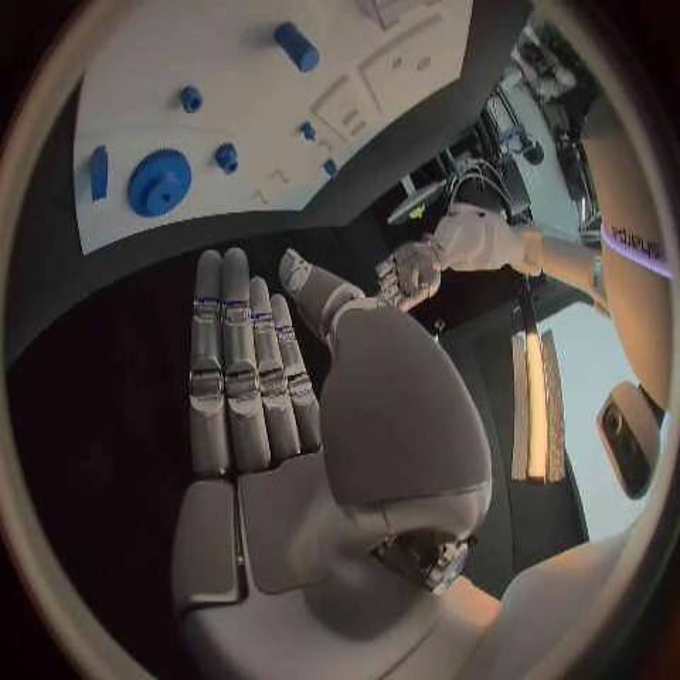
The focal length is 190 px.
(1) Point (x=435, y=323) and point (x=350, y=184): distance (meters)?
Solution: 2.68 meters
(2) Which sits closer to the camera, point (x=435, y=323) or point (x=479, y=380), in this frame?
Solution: Point (x=479, y=380)
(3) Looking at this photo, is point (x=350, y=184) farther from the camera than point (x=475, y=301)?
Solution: No
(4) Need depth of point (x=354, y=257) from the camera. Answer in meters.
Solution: 1.41 meters
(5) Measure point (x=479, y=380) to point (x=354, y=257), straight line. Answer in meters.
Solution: 1.76 meters
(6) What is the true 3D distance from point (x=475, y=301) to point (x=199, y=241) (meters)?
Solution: 2.96 meters
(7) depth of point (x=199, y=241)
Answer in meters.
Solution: 0.24 meters
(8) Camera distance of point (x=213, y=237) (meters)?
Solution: 0.26 meters
